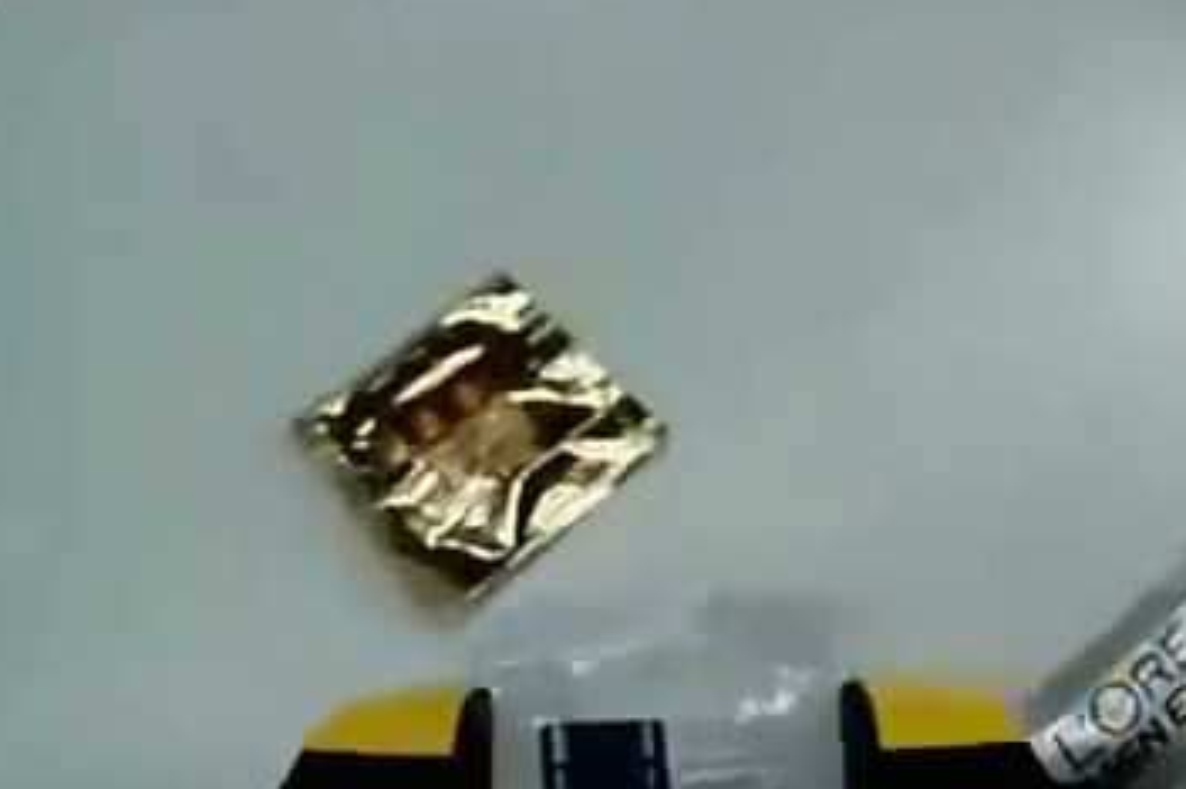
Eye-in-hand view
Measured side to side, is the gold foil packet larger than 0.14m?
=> nope
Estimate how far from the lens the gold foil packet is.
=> That's 0.153m.
